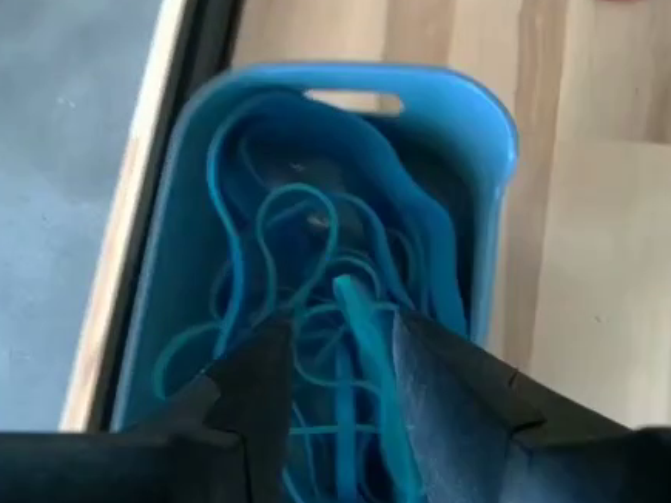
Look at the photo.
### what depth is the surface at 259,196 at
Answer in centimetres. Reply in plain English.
From the lens, the surface at 259,196 is about 17 cm away.

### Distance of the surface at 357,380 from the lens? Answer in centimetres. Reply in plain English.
The depth of the surface at 357,380 is 17 cm.

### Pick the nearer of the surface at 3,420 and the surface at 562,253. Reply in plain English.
Of the surface at 3,420 and the surface at 562,253, the lower depth value goes to the surface at 562,253.

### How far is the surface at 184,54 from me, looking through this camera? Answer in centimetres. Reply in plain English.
The surface at 184,54 sits 21 cm from the camera.

